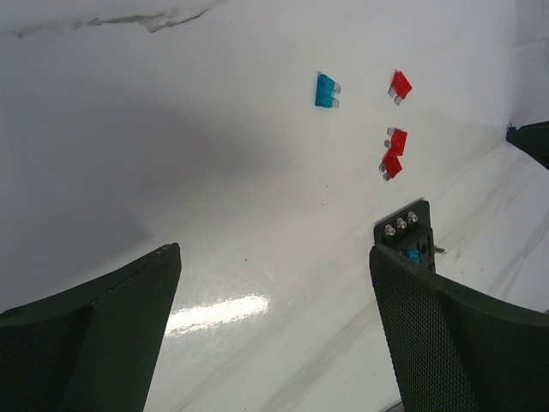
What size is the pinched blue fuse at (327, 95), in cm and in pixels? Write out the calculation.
Actual span ≈ 1.8 cm
Edges: (326, 107), (329, 78)
Apparent span = sqrt((329 - 326)^2 + (107 - 78)^2) = 29 px
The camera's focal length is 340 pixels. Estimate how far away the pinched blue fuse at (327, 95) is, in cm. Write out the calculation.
Depth = focal length * actual span / apparent span = 340 * 1.8 / 29 = 21.1 cm
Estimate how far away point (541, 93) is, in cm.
42.2
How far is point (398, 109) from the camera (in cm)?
25.7
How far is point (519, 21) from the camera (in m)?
0.36
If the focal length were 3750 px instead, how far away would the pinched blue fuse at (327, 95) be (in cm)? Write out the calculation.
Depth = focal length * actual span / apparent span = 3750 * 1.8 / 29 = 232.8 cm
